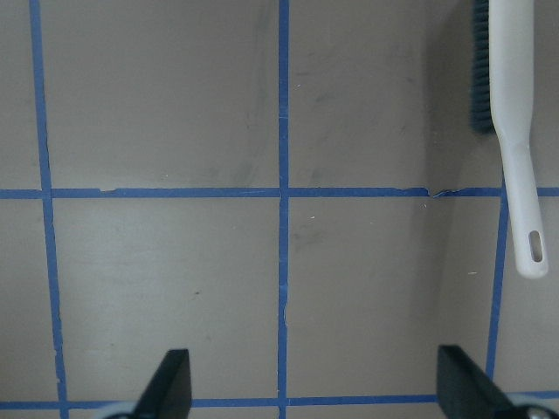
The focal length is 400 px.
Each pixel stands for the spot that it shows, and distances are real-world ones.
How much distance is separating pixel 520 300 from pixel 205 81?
1.373 feet

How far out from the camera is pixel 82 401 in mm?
453

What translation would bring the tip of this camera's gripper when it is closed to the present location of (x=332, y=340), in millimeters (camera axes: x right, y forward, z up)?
(43, 293, -90)

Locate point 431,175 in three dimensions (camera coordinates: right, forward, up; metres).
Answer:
(0.156, 0.429, 0.034)

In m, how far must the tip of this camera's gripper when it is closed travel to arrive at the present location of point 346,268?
0.287

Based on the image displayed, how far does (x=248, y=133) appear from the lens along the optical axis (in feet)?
1.366

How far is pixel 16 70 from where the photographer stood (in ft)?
1.305

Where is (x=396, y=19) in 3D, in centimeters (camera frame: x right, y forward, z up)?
(11.2, 40.5, 18.8)

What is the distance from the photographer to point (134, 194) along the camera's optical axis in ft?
1.382

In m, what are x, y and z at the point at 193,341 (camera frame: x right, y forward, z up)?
(-0.101, 0.447, -0.150)

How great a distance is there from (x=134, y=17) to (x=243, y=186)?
0.196 metres

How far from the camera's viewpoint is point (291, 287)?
442mm

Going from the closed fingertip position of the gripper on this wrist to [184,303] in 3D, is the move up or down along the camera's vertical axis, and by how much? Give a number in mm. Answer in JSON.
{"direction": "down", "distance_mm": 45}

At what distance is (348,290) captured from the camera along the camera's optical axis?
44.4 cm

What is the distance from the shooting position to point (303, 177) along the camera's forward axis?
0.425 metres

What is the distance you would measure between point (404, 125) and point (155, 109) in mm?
256

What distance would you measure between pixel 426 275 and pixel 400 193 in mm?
97

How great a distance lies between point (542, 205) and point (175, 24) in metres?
0.430

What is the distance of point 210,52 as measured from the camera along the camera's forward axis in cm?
40.4

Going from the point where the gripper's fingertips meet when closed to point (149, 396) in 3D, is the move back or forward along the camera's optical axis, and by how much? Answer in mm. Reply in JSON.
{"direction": "back", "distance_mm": 47}

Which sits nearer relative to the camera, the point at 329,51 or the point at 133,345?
the point at 329,51

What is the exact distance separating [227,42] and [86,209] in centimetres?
22.6

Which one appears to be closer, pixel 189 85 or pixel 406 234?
pixel 189 85

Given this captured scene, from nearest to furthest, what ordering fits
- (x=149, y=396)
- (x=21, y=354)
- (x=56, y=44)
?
(x=149, y=396), (x=56, y=44), (x=21, y=354)

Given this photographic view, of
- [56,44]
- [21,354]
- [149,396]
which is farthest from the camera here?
[21,354]

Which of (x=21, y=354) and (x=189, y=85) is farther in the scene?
(x=21, y=354)

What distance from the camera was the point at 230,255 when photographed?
434 mm
